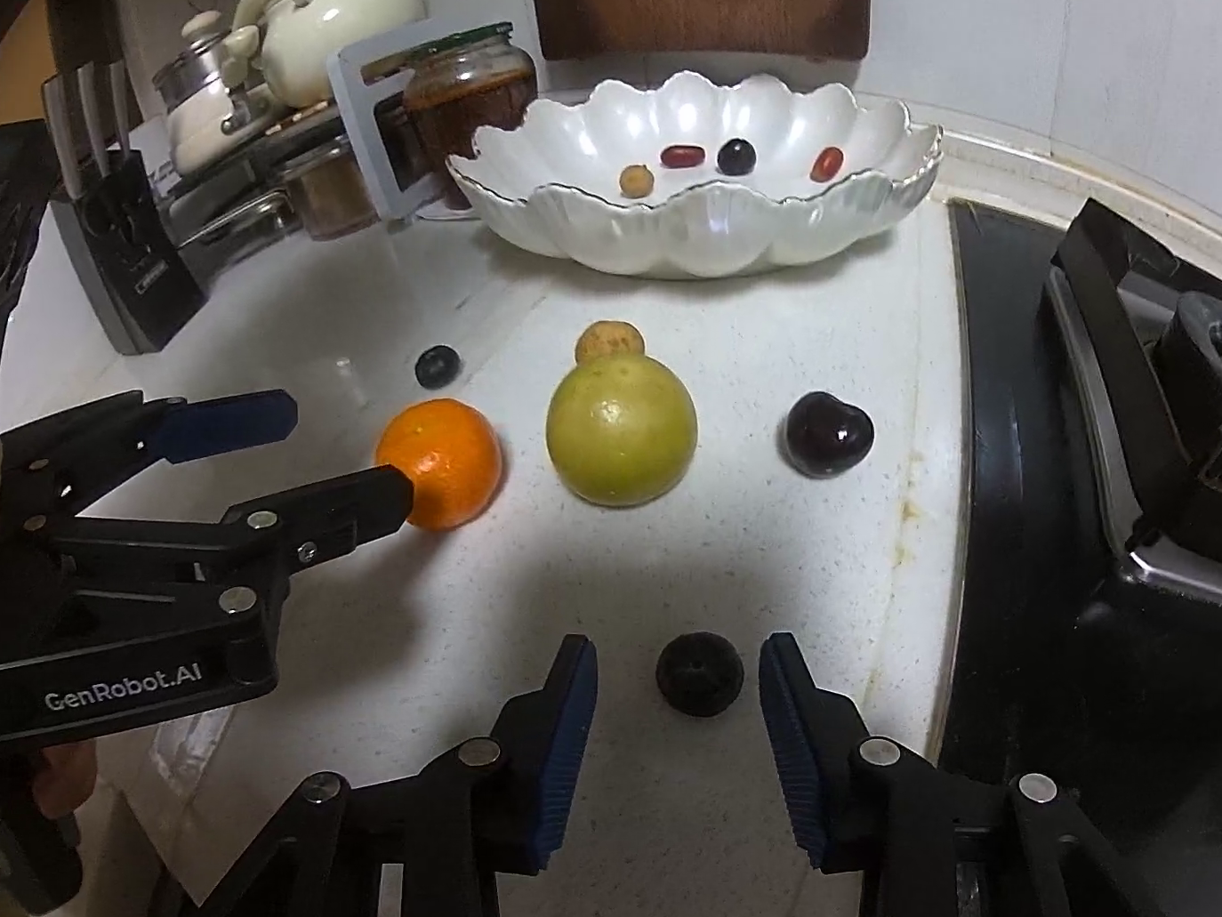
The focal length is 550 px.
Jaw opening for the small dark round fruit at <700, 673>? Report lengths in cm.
I'd put it at 2.3cm.
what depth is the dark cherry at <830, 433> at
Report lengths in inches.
6.5in, roughly.
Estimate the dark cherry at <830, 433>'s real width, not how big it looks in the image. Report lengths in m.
It measures about 0.029m.
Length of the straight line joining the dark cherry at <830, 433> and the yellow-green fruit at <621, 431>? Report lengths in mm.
Best guess: 65mm.
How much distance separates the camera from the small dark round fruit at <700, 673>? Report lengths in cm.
13.2cm.
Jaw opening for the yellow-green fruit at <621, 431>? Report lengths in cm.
4.5cm wide.
